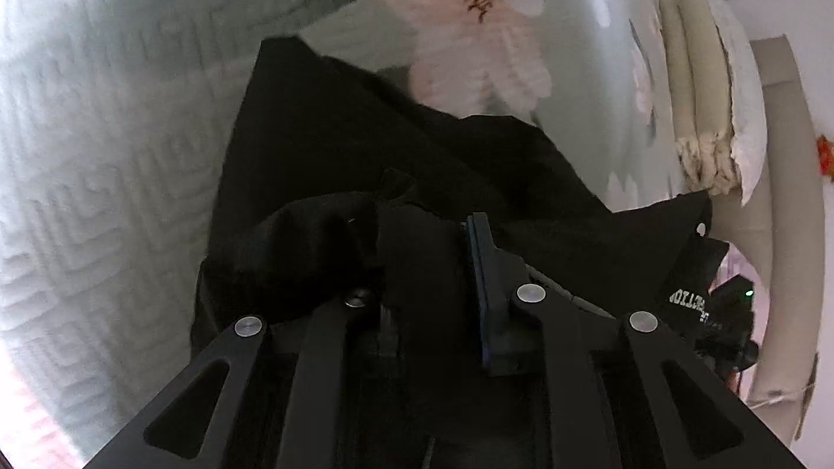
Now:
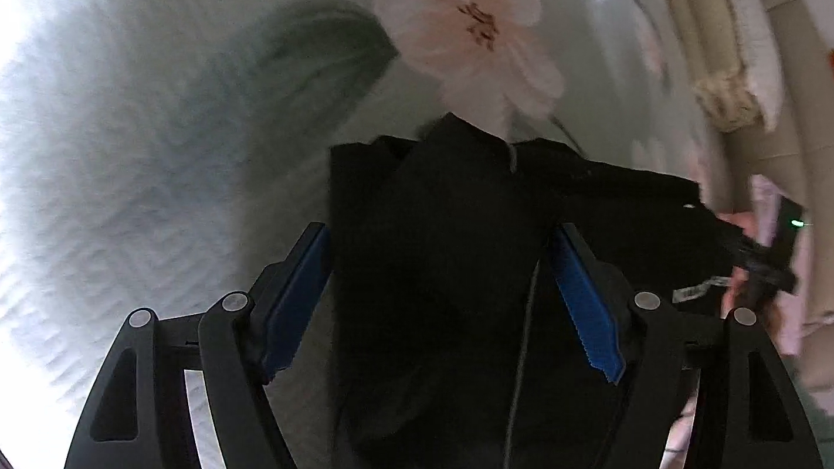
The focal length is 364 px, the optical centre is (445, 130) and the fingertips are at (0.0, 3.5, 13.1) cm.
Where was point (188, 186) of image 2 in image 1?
[102, 44]
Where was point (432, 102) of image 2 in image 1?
[402, 49]
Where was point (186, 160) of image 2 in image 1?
[110, 17]
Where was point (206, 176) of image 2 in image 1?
[124, 39]
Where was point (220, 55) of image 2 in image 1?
out of view
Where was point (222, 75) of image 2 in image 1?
out of view
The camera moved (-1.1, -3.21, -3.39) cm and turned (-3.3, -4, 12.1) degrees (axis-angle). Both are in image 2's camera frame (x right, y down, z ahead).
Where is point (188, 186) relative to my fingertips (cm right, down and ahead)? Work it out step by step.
In image 1: (102, 44)
Lens distortion: too large to triangulate
Depth by eye ~ 12.1 cm
Right of the camera ~ -10.6 cm
Down from the camera ~ 2.3 cm
From the fingertips = (right, down, depth) - fingertips = (-10.6, 2.3, 12.1) - (0.0, 3.5, 13.1) = (-10.6, -1.2, -1.0) cm
Between the fingers? no
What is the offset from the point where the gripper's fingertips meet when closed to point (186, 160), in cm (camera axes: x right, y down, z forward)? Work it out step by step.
In image 1: (110, 17)
Lens distortion: too large to triangulate
Depth by eye ~ 12.2 cm
Right of the camera ~ -10.7 cm
Down from the camera ~ 1.3 cm
From the fingertips = (right, down, depth) - fingertips = (-10.7, 1.3, 12.2) - (0.0, 3.5, 13.1) = (-10.7, -2.2, -0.9) cm
Between the fingers? no
